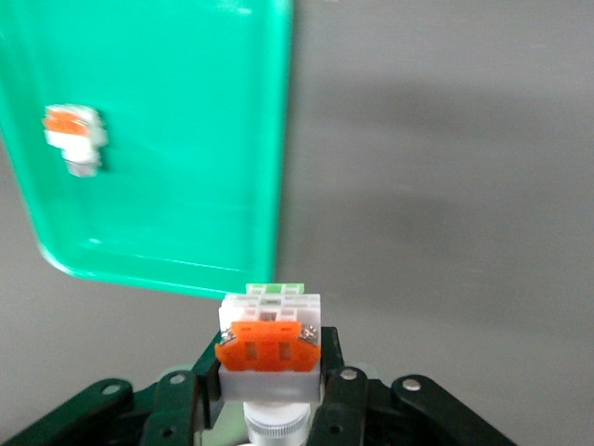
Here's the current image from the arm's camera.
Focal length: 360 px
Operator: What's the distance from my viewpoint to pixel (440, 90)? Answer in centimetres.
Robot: Maybe 30.5 cm.
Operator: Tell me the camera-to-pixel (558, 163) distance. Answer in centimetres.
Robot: Estimated at 32.7 cm.
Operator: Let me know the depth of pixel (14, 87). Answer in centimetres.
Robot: Approximately 32.5 cm.
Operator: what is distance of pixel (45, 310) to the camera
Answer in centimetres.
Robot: It's 50.5 cm away.
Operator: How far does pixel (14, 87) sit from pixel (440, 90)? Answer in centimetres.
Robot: Roughly 38.0 cm.
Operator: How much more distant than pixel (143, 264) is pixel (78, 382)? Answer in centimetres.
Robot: The gap is 15.8 cm.
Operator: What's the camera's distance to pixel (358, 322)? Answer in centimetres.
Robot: It's about 45.4 cm away.
